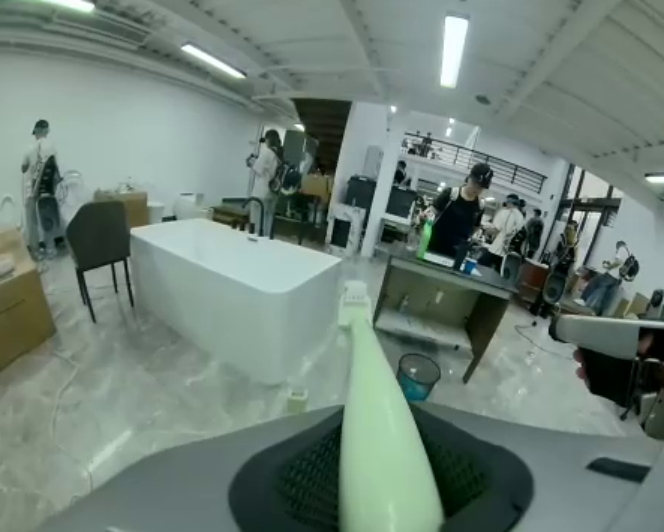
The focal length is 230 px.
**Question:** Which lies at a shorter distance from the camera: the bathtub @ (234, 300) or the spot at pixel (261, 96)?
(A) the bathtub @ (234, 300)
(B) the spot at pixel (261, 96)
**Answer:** A

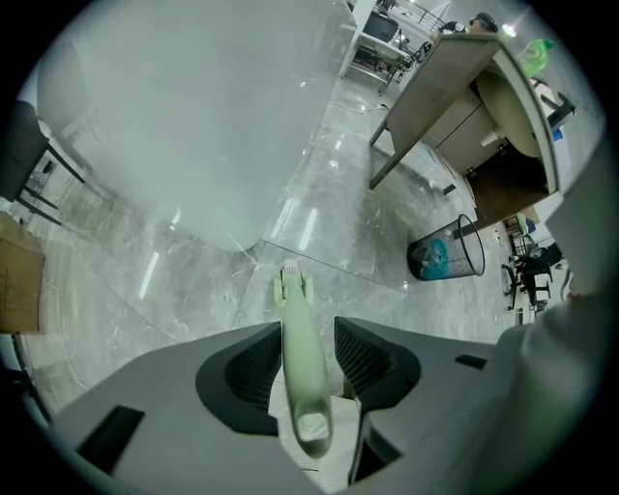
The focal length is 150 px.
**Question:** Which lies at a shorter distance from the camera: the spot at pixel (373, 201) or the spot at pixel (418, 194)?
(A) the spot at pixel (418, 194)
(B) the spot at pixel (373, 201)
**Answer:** B

